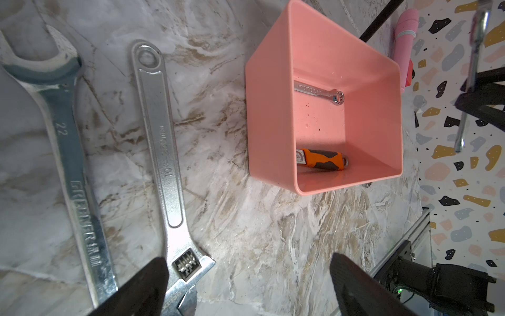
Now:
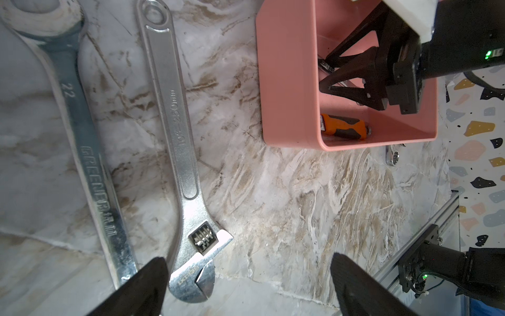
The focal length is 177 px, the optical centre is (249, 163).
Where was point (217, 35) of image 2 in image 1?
[206, 74]
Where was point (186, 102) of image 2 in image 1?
[174, 136]
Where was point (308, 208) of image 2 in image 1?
[288, 230]
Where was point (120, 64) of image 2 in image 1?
[113, 102]
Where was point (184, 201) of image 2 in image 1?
[169, 229]
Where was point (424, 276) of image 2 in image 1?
[399, 290]
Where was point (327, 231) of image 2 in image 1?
[306, 251]
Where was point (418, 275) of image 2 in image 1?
[393, 289]
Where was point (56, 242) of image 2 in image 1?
[39, 274]
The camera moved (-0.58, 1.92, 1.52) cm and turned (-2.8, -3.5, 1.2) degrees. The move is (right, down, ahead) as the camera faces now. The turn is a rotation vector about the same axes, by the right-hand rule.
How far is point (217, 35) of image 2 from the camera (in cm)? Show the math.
Same point in image 1: (206, 74)
Lens distortion: small, but non-square pixels can throw off triangulation
Depth ~ 17.3 cm
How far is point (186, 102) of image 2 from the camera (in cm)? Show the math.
Same point in image 1: (174, 136)
Lens distortion: small
With the camera's turn undone = (174, 136) rotated by (2.8, 3.5, -1.2) degrees = (185, 129)
Parallax in y = 129 - 102 = 27 px
Pixels from centre = 129 - 163 = -34 px
Depth = (focal length * move down - pixels from centre * move ahead) / parallax = (177 * 1.92 - (-34) * 1.52) / 27 = (339.84 - (-51.68)) / 27 = 391.52 / 27 = 14.5 cm
